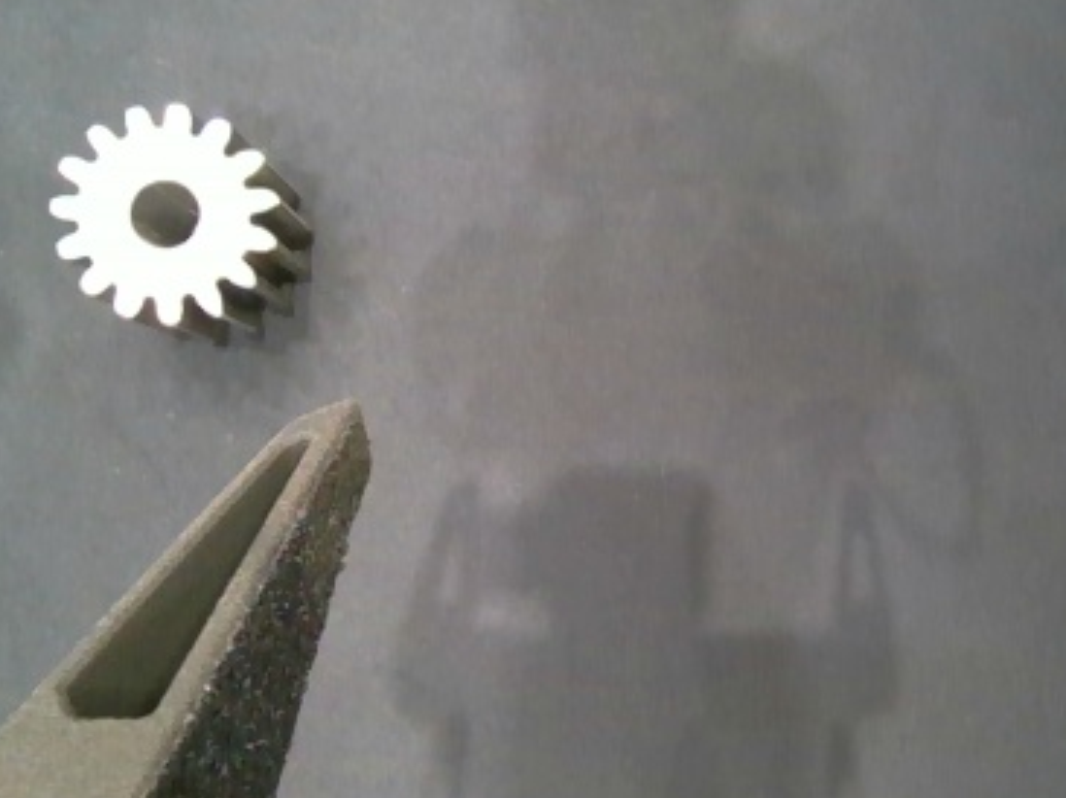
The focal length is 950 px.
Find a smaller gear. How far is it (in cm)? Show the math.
Position in the image: (187, 237)
Endpoints: (158, 322), (206, 124)
Size in pixels = sqrt((206 - 158)^2 + (322 - 124)^2) = 204 px
True size ≈ 4.7 cm
Depth = focal length * true size / size in pixels = 950 * 4.7 / 204 = 21.9 cm
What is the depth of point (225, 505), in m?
0.100
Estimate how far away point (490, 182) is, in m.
0.251
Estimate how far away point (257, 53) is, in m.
0.247
